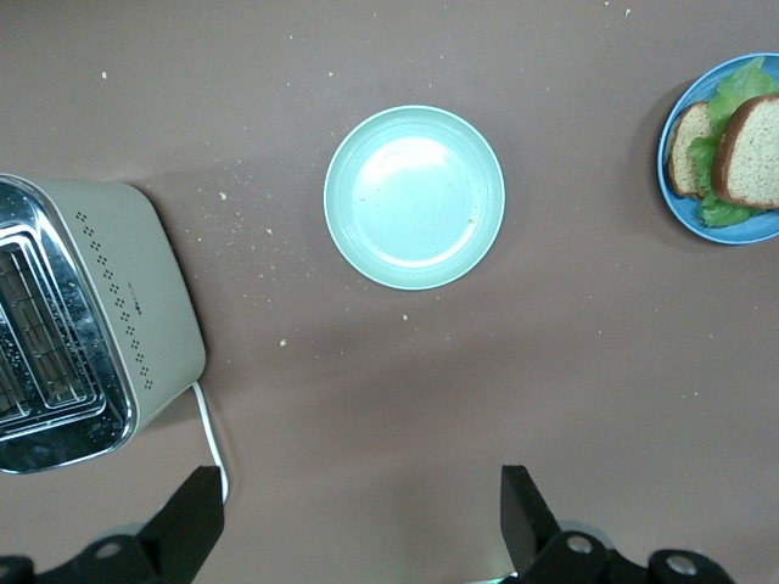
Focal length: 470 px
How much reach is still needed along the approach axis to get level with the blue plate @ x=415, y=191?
Approximately 15.1 inches.
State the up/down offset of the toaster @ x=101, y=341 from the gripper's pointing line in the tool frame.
Up by 0.2 inches.
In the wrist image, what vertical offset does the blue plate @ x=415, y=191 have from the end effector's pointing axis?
Up by 5.8 inches.
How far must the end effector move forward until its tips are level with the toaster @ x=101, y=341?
Approximately 8.8 inches.
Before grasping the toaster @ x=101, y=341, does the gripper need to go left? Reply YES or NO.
YES.
